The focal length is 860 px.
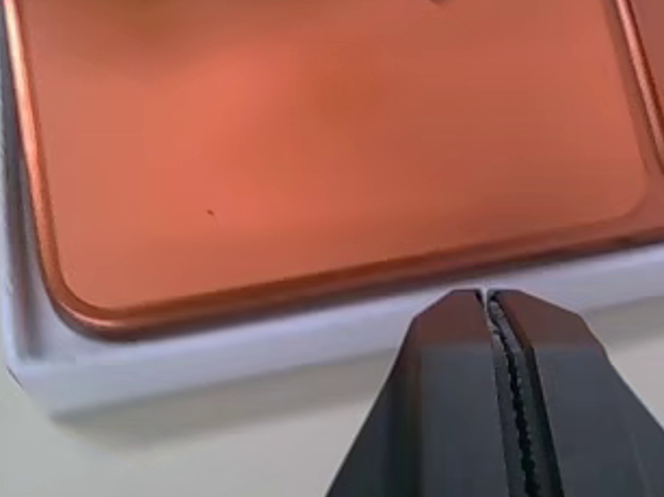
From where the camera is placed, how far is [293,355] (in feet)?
0.532

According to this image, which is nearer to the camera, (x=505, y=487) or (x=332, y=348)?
(x=505, y=487)

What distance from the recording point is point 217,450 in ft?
0.529

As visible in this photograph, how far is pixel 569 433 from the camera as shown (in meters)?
0.067

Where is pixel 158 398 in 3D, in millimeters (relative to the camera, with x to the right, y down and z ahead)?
(-33, 29, 166)

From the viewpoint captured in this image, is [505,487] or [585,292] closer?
[505,487]

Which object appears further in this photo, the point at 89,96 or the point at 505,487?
the point at 89,96

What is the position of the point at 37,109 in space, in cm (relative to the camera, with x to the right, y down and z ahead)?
(-5.1, -2.4, 15.4)

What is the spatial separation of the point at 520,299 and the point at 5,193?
11.2 centimetres

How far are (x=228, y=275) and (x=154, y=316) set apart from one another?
1.4cm

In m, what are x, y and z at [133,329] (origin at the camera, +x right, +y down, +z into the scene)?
(-0.034, 0.014, 0.149)

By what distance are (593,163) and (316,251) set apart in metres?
0.057

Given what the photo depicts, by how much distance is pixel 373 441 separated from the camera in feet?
0.234

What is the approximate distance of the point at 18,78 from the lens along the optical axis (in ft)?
0.509

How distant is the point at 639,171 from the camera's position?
0.163 meters

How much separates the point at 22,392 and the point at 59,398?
1.1 cm

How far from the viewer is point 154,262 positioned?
150 mm

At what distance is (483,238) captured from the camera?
0.155 meters

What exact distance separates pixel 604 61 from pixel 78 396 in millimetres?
120

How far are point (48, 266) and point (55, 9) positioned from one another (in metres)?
0.047

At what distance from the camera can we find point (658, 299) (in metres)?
0.180
